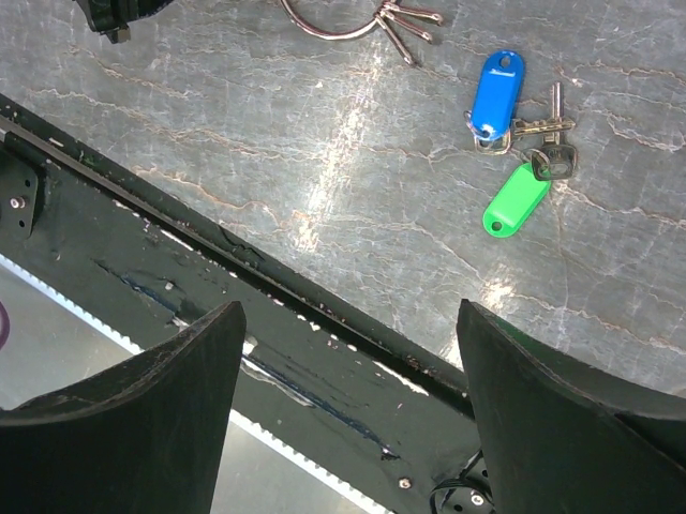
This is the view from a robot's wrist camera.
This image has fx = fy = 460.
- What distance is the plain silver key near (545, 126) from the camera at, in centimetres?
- about 24.9 cm
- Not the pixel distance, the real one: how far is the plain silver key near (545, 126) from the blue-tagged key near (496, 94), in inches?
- about 1.3 in
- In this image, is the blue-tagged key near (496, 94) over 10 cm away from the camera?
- yes
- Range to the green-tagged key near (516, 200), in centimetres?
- about 26.5 cm
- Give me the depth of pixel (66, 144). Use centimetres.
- about 38.2 cm
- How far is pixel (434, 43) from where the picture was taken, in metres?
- about 0.261 m
